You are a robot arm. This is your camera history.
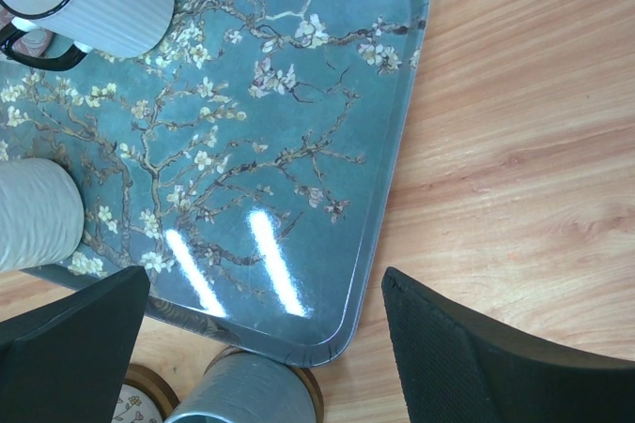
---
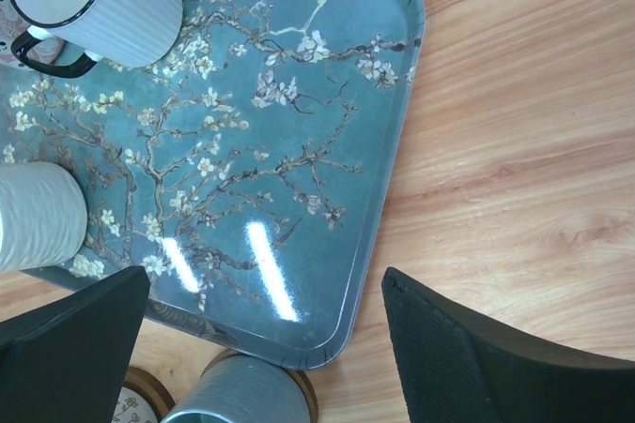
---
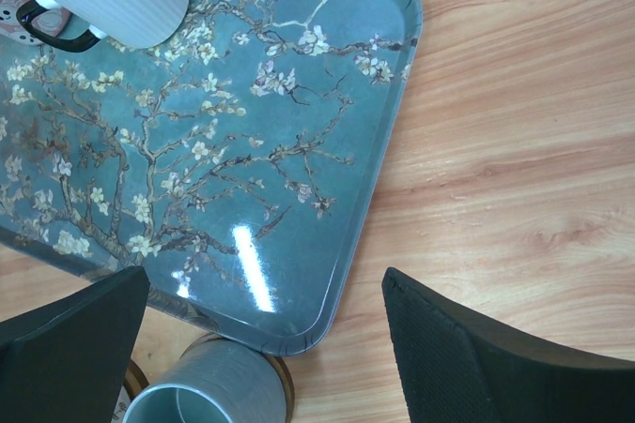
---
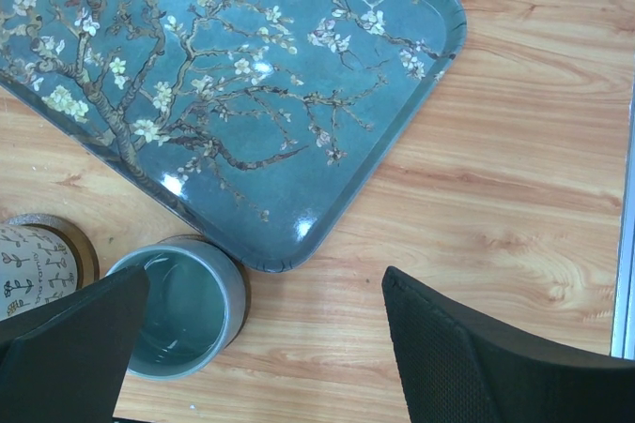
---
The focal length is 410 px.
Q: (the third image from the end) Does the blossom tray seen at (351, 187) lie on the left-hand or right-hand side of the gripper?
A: right
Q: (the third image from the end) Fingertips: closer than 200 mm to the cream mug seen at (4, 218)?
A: no
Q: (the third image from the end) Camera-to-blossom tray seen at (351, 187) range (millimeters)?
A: 308 mm
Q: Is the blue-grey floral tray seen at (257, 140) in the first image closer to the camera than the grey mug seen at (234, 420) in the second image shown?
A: no
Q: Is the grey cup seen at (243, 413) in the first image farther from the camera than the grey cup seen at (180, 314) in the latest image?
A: no
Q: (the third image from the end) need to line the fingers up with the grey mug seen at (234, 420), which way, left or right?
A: left
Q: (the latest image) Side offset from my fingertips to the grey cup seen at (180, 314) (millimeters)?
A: left 77 mm
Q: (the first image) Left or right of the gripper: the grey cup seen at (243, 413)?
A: left
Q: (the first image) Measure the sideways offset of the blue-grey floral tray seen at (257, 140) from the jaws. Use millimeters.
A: left 9 mm
